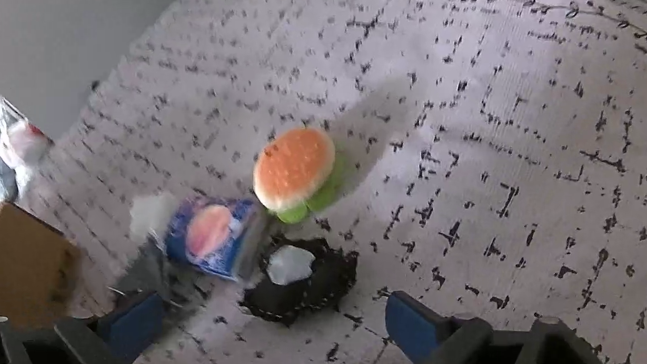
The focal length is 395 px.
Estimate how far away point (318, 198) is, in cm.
22.8
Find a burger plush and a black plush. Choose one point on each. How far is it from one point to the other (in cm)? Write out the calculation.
Burger plush: pixel (294, 168), depth ≈ 22.7 cm
Black plush: pixel (300, 284), depth ≈ 19.8 cm
Offset in the image plane ≈ 6.1 cm
Depth offset = 22.7 − 19.8 = 2.9 cm
Straight-line distance = √(offset in the image plane² + depth offset²) = √(6.1² + 2.9²) = 6.8 cm
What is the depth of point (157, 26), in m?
0.476
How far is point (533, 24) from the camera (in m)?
0.219
